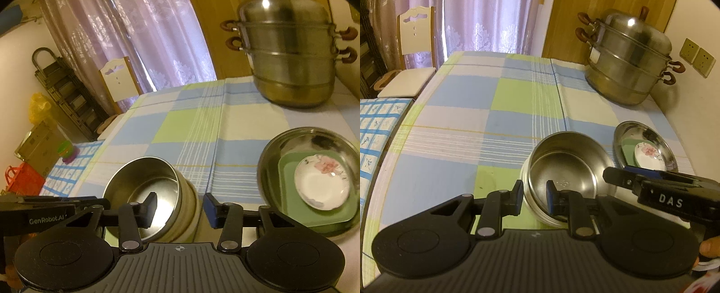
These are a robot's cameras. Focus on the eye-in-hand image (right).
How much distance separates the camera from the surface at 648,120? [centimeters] Estimated at 48.5 cm.
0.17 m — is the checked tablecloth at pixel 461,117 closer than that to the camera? no
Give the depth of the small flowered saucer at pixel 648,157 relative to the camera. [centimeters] 36.3 cm, roughly.
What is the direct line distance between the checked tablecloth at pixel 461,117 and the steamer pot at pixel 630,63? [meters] Estimated: 0.465 m.
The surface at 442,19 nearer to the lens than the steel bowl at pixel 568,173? no
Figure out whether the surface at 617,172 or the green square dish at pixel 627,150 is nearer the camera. The surface at 617,172, I think.
